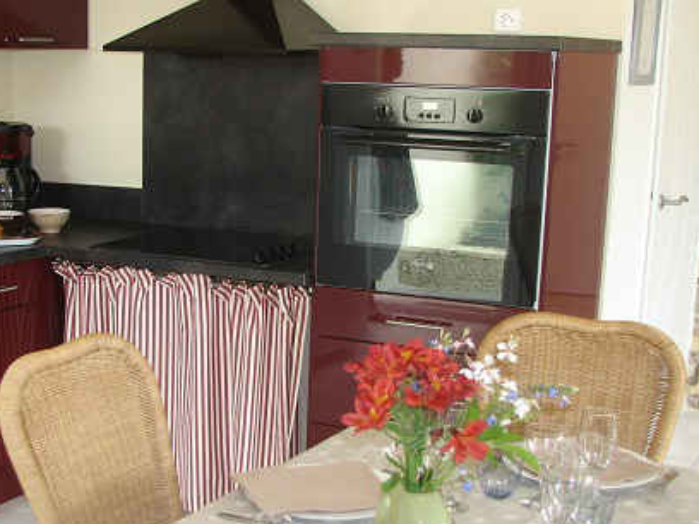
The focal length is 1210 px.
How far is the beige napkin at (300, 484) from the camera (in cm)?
205.5
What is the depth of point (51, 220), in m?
4.059
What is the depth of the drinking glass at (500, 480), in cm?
207.6
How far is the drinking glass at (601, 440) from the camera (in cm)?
191.6
